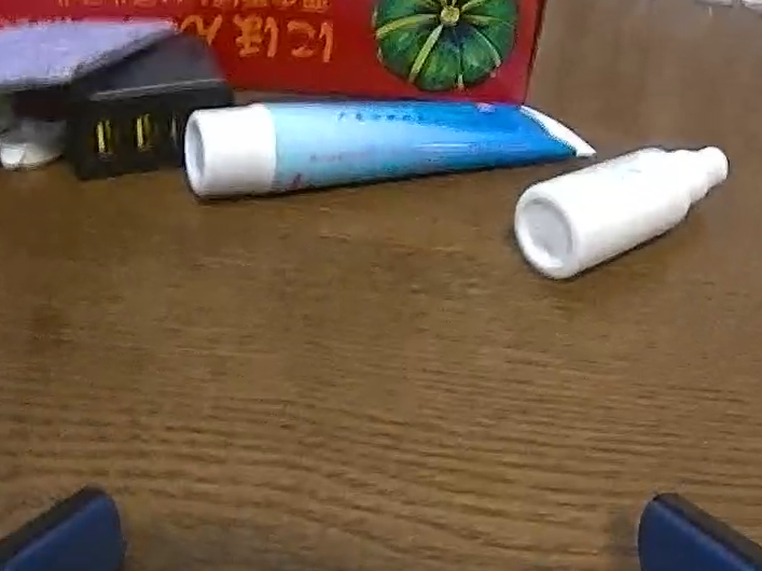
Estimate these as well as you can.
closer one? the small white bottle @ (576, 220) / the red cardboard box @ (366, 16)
small white bottle
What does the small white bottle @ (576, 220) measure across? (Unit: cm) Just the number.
3
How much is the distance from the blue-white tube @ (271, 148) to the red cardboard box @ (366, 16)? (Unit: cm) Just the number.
9
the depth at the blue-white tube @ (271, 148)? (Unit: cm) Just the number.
25
